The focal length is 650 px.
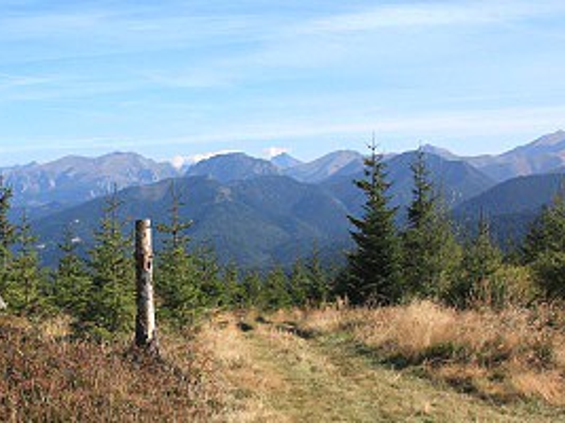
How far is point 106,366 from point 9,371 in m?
1.65

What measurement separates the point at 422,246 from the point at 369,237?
2383mm

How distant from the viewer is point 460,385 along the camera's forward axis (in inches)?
475

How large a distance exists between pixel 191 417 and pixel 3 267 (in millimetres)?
16224

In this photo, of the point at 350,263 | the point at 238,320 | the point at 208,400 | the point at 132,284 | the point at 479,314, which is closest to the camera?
the point at 208,400

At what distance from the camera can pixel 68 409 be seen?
865cm

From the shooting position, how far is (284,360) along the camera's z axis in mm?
14041

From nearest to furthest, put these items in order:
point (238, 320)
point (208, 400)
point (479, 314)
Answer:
point (208, 400) → point (479, 314) → point (238, 320)

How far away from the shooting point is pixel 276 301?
34.4 m

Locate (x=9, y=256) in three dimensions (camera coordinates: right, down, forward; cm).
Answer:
(-1036, 173, 2346)

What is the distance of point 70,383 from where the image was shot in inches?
389

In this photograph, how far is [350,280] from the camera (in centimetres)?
2836

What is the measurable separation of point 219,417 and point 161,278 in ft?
25.2

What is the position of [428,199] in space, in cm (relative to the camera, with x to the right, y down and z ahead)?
(641, -52, 3052)

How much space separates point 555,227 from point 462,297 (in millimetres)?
4726

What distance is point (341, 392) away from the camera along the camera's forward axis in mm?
11567

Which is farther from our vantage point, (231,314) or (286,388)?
(231,314)

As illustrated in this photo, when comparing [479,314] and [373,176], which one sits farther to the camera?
[373,176]

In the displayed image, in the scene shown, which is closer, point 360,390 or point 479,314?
point 360,390

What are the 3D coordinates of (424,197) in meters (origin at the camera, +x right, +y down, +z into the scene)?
(6.27, -0.62, 30.69)

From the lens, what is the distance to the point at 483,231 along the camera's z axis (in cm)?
2820

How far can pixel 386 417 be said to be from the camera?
33.4 ft

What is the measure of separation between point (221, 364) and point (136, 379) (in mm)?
2740
